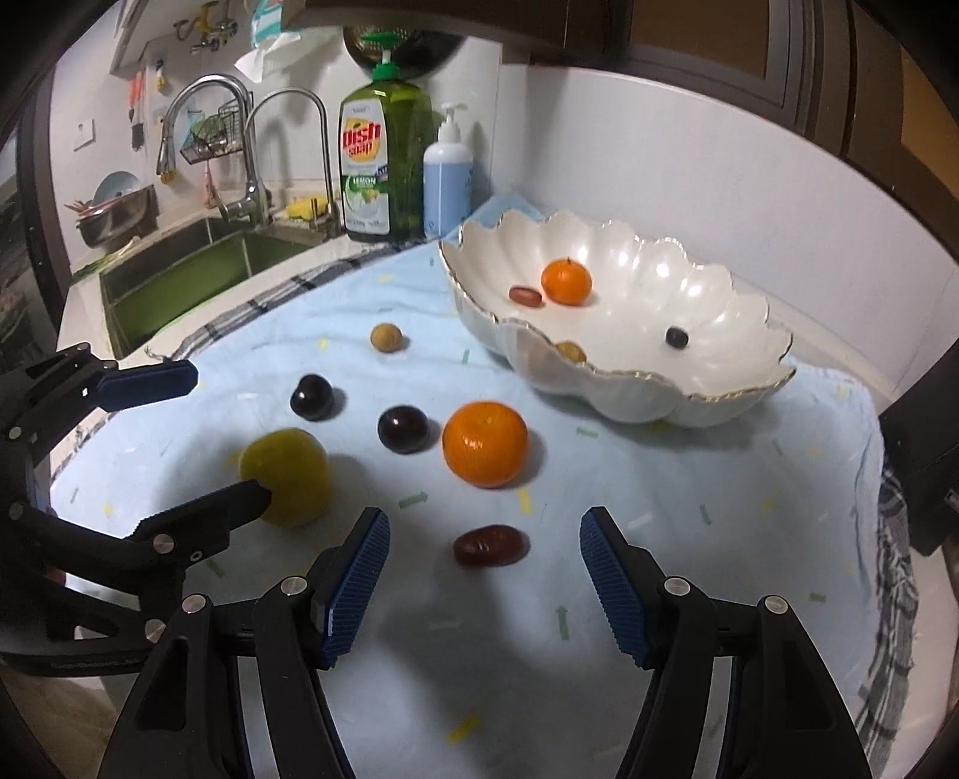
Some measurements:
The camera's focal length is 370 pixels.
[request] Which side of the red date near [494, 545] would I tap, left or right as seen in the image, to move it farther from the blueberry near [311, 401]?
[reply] Left
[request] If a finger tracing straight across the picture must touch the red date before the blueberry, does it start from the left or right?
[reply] Right
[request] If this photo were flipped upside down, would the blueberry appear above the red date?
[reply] No
